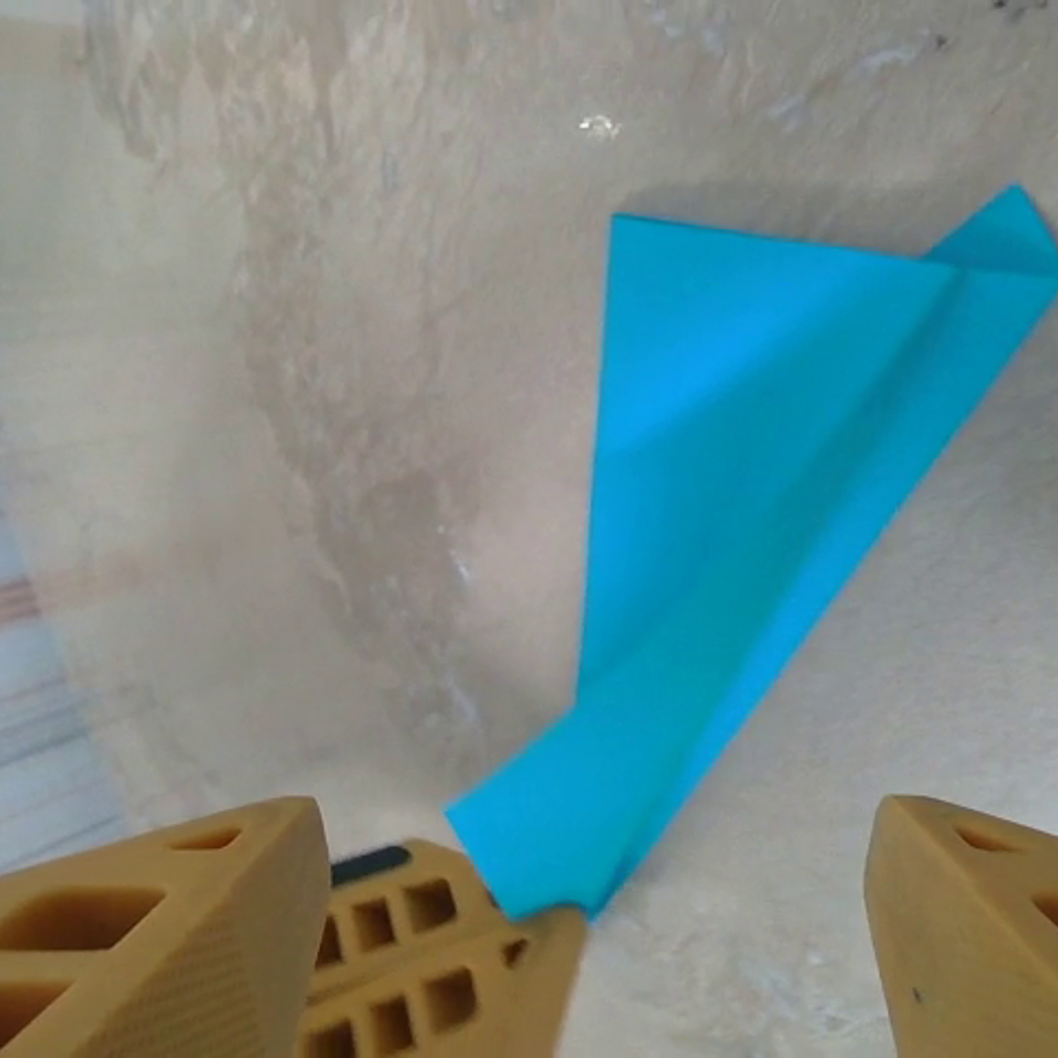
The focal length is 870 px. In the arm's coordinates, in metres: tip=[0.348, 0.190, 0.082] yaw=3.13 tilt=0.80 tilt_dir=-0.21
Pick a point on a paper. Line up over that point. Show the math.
Paper: pixel (774, 486)
Spot straight below the gripper: (908, 635)
Offset right in the picture ≈ -0.026 m
Offset up in the picture ≈ 0.020 m
Picture right, in the arm's axes = (cos(yaw), sin(yaw)) = (cos(3.13), sin(3.13)) = (-1.000, 0.012)
Picture up, in the arm's axes = (-sin(yaw), cos(yaw)) = (-0.012, -1.000)
Move = offset right × picture right + offset up × picture up = -0.026 × (-1.000, 0.012) + 0.020 × (-0.012, -1.000) = (0.026, -0.020) m
New position = tip + move = (0.348, 0.190) + (0.026, -0.020) = (0.374, 0.170) m
Distance to move = √(0.026² + (-0.020)²) = 0.033 m
Lined up to begin with (within 0.02 m)? 0.033 ≥ 0.02, so no
